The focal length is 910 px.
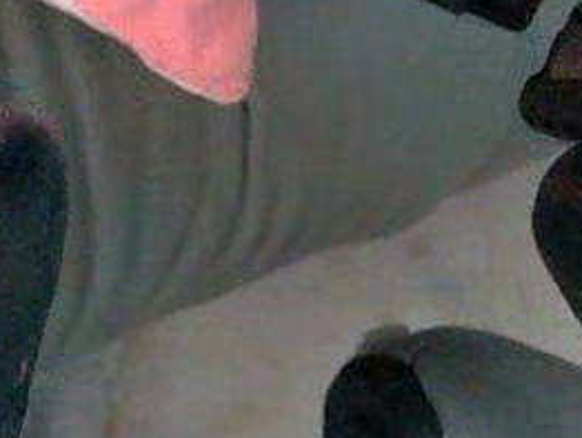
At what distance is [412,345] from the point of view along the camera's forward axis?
1.421ft

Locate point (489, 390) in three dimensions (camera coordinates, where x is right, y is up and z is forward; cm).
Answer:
(8.4, -7.1, 39.1)

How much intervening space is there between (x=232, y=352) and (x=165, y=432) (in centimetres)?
8.2

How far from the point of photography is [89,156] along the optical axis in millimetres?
236

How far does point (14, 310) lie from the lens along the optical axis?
0.273ft

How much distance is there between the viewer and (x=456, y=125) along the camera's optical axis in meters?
0.35

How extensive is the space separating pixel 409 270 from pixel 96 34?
0.62 meters

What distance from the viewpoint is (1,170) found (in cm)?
8.5

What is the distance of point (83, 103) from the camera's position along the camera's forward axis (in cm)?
23.2

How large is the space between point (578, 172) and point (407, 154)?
240 mm

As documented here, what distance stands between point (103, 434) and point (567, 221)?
621mm

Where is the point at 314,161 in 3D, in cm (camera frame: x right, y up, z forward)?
(0.8, 1.9, 29.8)

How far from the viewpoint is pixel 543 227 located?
0.10 m

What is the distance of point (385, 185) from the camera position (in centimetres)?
33.7

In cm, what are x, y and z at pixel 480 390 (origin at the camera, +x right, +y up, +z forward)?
(8.0, -7.1, 39.3)

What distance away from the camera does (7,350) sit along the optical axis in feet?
0.27
